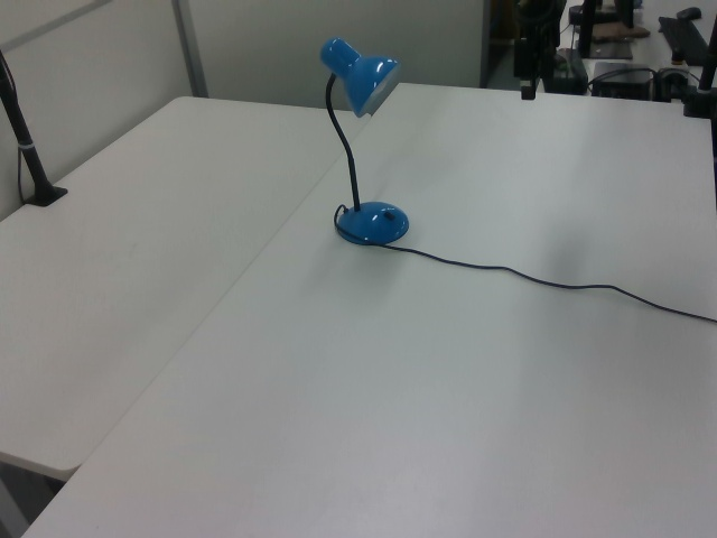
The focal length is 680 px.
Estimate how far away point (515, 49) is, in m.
1.04
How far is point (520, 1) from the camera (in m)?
1.03
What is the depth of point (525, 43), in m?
1.03
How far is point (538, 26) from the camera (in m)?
1.04
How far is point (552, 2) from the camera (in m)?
1.02
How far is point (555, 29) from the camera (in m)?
1.12
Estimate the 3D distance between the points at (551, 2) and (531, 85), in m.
0.12
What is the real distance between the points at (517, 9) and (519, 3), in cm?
1.0
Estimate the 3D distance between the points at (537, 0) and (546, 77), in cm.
16.9
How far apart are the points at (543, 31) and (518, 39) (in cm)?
6.7
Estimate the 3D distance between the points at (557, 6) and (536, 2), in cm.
3.6
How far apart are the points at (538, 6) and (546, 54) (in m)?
0.13
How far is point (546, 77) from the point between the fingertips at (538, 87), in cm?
4.3
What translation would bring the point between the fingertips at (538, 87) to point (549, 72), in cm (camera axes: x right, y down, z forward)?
2.4, -3.2, 2.0
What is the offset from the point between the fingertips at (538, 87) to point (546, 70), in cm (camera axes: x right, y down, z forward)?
1.9, -3.6, 2.1
